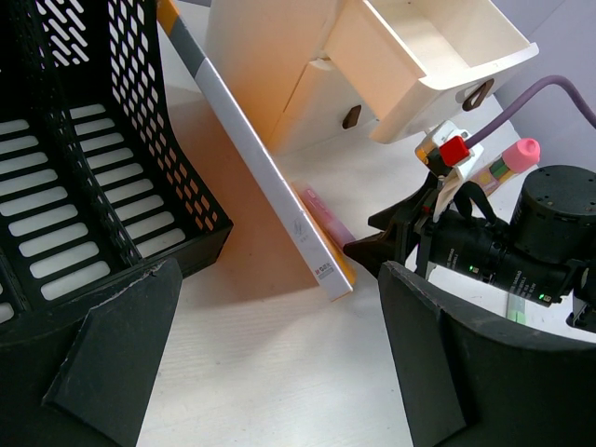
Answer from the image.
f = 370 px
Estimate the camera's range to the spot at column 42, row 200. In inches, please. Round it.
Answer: 14 in.
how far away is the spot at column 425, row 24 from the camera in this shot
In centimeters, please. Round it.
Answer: 50 cm.
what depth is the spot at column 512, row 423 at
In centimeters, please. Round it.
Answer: 6 cm.
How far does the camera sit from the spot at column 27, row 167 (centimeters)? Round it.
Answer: 37 cm.
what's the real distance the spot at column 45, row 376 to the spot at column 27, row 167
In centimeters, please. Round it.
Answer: 38 cm.
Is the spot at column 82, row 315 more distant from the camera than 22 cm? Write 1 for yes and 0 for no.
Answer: 0
